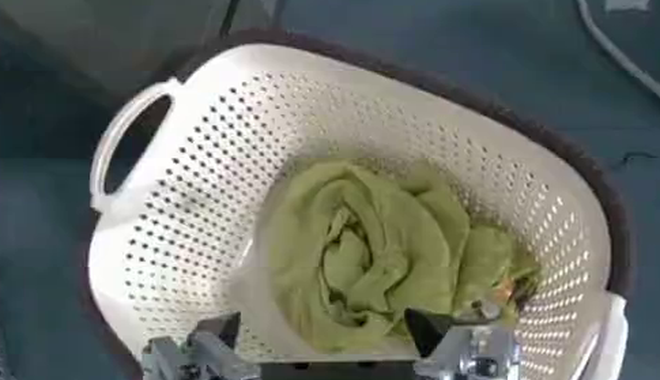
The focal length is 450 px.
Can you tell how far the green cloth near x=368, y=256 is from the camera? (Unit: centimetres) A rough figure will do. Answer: 53 centimeters
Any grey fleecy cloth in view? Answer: no
